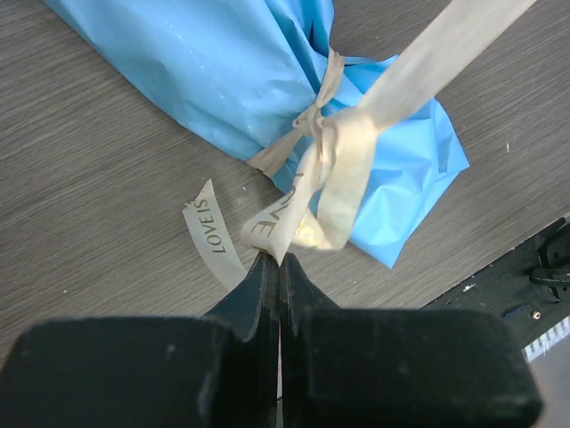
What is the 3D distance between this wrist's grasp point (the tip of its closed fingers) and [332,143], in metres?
0.059

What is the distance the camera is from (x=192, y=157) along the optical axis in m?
0.250

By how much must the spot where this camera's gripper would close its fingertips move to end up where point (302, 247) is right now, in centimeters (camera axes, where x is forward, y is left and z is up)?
(13.3, -1.7, -0.7)

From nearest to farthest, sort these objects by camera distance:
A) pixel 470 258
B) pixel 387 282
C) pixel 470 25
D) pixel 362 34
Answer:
pixel 470 25 → pixel 362 34 → pixel 387 282 → pixel 470 258

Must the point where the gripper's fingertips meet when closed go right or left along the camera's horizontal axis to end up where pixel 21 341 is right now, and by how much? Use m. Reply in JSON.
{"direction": "left", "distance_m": 0.022}

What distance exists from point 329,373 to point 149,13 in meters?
0.208

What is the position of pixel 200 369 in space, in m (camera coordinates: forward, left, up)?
(0.031, 0.008, -0.014)

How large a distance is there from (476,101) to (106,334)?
0.352m

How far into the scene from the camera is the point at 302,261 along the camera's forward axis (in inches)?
11.16

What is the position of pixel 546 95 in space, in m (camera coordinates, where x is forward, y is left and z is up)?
(0.328, -0.247, 0.114)

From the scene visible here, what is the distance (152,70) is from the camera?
0.202 m

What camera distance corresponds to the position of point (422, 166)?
0.232m

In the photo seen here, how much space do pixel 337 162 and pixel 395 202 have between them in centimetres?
9.1

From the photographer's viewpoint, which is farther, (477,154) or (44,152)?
(477,154)

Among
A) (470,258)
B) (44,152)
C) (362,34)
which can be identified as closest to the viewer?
(44,152)

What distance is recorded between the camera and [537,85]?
0.324 meters

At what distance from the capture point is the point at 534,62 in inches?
12.59

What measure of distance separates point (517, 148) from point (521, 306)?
159mm

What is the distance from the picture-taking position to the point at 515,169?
33.0 centimetres

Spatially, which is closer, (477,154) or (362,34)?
(362,34)

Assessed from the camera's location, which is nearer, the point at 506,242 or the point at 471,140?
the point at 471,140

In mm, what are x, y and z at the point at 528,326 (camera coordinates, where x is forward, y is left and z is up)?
(357, -251, -114)

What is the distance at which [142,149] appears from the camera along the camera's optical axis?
0.789ft

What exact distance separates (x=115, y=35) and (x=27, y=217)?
0.130 metres

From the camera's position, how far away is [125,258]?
0.247 metres

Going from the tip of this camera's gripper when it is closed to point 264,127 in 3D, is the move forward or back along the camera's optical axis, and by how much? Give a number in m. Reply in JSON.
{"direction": "forward", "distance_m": 0.062}

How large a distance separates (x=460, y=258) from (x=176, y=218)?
25.7cm
